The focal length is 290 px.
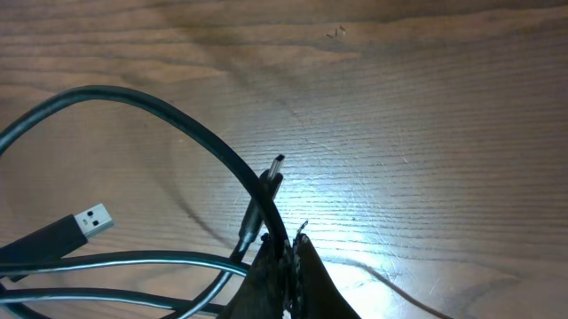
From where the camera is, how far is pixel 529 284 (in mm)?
222

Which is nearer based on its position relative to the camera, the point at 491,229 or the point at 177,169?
the point at 491,229

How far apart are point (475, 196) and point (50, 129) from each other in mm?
400

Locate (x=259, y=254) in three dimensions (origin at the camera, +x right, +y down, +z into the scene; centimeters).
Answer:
(-0.6, 2.6, 7.8)

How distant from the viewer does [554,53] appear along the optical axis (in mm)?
181

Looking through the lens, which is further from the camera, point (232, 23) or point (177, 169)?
point (177, 169)

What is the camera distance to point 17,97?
29.6 cm

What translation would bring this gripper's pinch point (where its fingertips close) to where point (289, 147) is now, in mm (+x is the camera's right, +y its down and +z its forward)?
(7, -44, 145)

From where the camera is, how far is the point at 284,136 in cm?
23.8

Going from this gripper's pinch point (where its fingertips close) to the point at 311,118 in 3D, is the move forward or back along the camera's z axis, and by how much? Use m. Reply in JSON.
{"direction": "forward", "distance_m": 0.134}

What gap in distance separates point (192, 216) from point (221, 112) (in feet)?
0.36

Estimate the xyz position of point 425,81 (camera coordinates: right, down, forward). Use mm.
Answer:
(102, -54, 203)

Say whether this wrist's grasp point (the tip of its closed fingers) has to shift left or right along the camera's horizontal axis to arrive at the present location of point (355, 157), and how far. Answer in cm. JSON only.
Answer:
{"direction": "right", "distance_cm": 5.9}

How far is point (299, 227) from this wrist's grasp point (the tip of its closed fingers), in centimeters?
16.5

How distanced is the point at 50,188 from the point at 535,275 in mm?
468

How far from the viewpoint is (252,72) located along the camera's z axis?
23.0 centimetres

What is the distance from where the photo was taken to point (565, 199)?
200mm

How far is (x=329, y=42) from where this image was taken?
0.21 meters

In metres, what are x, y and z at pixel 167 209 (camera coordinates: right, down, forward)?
(-0.114, 0.052, 0.287)

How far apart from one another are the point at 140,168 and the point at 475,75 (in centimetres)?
29.2

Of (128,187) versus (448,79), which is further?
(128,187)

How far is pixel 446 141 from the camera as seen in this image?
0.21 meters

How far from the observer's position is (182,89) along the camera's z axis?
249 millimetres

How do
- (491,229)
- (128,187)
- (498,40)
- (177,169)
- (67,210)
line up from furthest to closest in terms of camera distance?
(67,210) > (128,187) > (177,169) > (491,229) > (498,40)

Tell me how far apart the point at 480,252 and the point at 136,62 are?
328mm

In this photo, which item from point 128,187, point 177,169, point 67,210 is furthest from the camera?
point 67,210

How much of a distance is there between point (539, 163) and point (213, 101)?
0.25 meters
